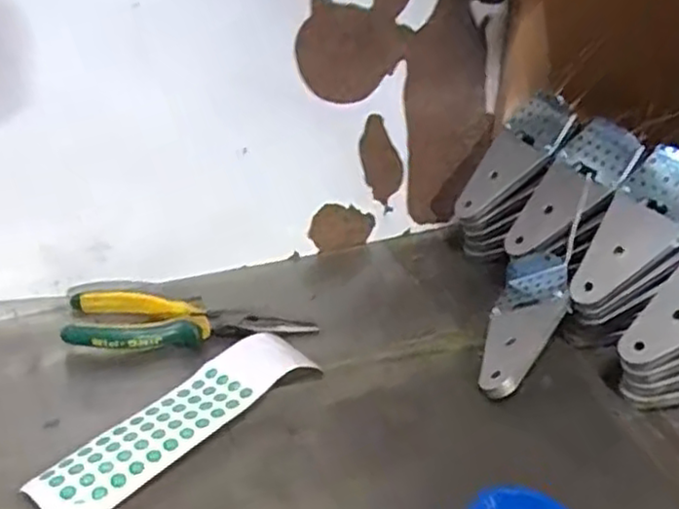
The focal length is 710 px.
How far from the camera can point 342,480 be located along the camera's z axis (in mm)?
473

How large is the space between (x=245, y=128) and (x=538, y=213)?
266mm

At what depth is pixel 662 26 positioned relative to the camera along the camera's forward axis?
24.80 inches

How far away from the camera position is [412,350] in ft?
1.902

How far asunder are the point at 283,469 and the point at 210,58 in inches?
11.37

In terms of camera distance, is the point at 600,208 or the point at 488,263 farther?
the point at 488,263

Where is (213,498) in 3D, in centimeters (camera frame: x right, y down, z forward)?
(-7.8, 15.3, 44.4)

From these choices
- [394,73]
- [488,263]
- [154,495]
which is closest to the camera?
[154,495]

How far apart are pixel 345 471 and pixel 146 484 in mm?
129

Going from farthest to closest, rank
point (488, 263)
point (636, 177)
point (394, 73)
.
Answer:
point (488, 263)
point (394, 73)
point (636, 177)

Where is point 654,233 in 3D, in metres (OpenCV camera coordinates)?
(0.243, -0.017, 0.544)

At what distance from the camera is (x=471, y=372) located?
0.553 m

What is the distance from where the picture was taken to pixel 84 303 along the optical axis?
576 mm

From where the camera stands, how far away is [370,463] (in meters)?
0.486

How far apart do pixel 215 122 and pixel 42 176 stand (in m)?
0.145

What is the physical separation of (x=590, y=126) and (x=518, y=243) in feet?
0.398

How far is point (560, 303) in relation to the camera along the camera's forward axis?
55.6 cm

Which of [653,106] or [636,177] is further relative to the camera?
[653,106]

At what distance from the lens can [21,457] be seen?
1.566ft

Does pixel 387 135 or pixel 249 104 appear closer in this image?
pixel 249 104

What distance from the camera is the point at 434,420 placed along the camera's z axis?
519 mm

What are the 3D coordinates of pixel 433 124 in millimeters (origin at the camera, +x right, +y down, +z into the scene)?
(91, -127, 682)

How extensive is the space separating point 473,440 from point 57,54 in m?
0.390
